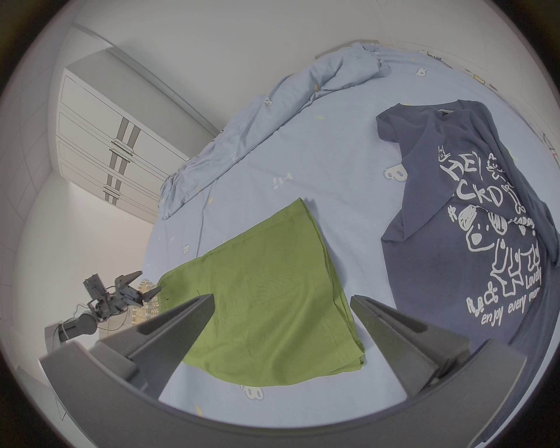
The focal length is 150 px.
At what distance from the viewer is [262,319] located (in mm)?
193

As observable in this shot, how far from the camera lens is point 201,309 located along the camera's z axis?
0.075 metres

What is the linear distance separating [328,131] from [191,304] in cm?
39.2

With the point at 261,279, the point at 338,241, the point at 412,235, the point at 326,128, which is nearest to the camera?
the point at 412,235

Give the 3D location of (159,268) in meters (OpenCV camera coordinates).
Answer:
(-0.569, 0.210, 0.584)

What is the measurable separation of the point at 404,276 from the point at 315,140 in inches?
12.64

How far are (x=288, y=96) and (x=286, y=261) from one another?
0.525m

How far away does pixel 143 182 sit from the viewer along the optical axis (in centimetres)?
120.4

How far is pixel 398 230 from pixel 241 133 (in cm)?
55.1

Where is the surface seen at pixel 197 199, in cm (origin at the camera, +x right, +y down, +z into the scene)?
(-34.5, -10.3, 59.1)

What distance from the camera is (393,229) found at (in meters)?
0.162

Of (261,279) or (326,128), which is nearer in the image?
(261,279)

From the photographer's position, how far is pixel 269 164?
383 millimetres

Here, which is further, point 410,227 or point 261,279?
point 261,279

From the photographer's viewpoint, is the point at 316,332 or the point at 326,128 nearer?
the point at 316,332

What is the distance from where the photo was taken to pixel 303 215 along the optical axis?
9.54 inches

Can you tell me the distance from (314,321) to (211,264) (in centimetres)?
24.4

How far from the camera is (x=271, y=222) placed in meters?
0.269

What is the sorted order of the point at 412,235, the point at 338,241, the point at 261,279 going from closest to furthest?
1. the point at 412,235
2. the point at 338,241
3. the point at 261,279

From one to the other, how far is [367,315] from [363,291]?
0.111 meters

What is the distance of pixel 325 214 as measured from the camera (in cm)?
23.4

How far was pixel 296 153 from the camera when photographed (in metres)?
0.340

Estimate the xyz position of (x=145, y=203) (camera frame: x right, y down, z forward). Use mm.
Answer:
(-1662, -258, 1487)
